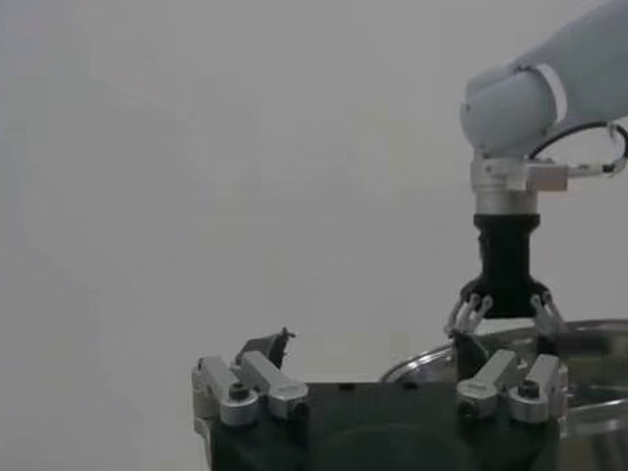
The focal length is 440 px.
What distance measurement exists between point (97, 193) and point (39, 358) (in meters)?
0.252

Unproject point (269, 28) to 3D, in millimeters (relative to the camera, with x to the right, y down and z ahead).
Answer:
(-69, -327, 701)

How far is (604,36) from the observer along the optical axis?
0.305 m

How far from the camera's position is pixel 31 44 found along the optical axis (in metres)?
0.662

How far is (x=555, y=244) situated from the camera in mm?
752

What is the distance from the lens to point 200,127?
68.6 centimetres

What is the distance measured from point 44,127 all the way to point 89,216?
0.468 ft

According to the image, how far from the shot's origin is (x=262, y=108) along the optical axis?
0.697 metres

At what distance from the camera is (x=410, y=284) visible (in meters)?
0.712

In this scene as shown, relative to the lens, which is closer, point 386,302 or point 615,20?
point 615,20

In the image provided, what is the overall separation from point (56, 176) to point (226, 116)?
0.854 ft

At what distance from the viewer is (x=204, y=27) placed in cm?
68.9

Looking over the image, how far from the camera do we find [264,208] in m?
0.694

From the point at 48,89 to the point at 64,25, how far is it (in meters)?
0.097

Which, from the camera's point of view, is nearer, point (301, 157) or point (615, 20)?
point (615, 20)

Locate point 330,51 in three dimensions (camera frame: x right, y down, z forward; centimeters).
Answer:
(2.8, -29.9, 71.2)

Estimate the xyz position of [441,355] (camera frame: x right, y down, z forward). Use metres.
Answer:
(0.147, 0.139, 0.493)

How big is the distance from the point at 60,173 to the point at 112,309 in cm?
21.2

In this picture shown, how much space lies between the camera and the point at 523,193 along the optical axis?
1.273ft

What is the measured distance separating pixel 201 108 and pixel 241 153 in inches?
3.56

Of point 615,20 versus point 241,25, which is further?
point 241,25
